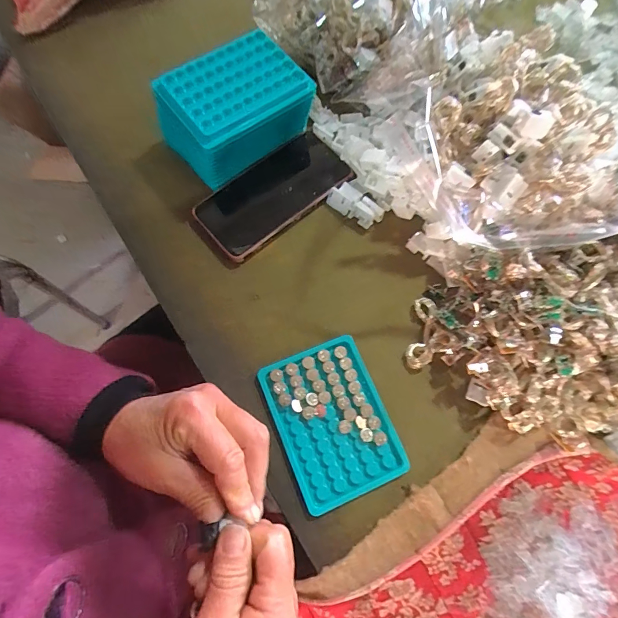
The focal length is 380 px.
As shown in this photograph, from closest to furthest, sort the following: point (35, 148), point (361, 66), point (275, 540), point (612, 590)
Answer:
1. point (275, 540)
2. point (612, 590)
3. point (361, 66)
4. point (35, 148)

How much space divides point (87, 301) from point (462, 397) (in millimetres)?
1078

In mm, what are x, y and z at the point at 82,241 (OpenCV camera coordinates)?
(-680, -204, 1128)

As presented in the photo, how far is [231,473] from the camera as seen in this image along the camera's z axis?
0.241m

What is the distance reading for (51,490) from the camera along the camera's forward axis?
0.246m

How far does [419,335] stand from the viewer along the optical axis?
36.9 centimetres

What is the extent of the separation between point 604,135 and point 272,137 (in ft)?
0.971

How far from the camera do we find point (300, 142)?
1.357 ft

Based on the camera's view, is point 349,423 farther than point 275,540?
Yes

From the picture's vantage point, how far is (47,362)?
0.294 metres

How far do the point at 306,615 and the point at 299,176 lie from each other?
1.384 ft

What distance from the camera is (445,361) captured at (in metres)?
0.349

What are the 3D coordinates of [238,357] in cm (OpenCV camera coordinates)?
(-6.6, 4.6, 35.4)

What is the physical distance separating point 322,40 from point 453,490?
0.471 metres

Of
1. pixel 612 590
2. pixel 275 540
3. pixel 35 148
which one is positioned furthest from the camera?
pixel 35 148

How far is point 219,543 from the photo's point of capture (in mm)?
241

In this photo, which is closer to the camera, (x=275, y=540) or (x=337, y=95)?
(x=275, y=540)

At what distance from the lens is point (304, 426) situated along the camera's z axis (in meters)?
0.334

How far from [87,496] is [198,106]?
33.5 cm

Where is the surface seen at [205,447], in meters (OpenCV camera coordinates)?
(-0.066, 0.089, 0.241)

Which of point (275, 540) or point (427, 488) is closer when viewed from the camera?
point (275, 540)

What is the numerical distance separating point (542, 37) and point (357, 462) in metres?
0.422

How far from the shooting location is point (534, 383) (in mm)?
326
